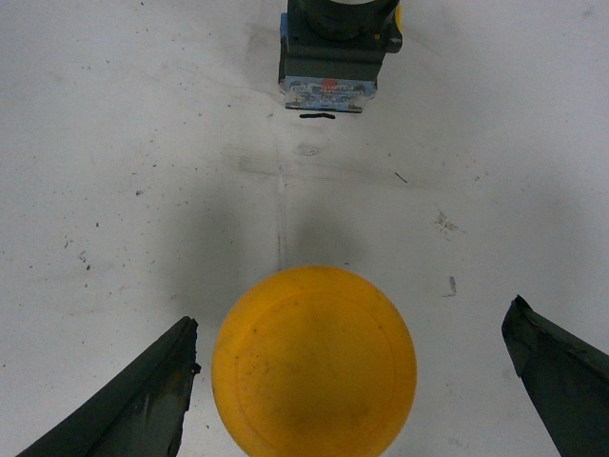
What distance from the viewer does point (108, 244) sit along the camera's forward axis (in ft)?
0.467

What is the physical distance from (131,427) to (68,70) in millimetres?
145

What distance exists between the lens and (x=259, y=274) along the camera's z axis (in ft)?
0.473

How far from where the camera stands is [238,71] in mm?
156

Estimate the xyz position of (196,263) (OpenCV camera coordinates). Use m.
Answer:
(-0.041, 0.011, 0.143)

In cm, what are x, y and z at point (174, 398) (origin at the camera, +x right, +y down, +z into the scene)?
(-3.0, 3.8, 8.6)

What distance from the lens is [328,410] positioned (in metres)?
0.068

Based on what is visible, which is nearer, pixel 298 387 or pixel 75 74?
pixel 298 387

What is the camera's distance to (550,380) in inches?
3.37

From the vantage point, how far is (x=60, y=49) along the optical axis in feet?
0.501

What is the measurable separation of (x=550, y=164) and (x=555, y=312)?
62 mm

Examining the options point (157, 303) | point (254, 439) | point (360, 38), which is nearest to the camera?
point (254, 439)

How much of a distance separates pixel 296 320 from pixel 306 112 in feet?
0.352

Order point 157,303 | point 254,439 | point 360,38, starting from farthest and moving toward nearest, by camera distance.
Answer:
point 157,303 → point 360,38 → point 254,439

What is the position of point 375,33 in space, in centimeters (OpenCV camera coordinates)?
(2.2, -6.1, 11.6)

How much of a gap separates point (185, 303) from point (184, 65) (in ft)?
0.316

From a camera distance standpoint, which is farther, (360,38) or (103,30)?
(103,30)

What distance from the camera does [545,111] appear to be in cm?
16.3

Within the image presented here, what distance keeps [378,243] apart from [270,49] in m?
0.092

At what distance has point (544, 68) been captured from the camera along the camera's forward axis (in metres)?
0.166

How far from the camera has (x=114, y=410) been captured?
0.219ft

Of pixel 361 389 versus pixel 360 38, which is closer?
pixel 361 389
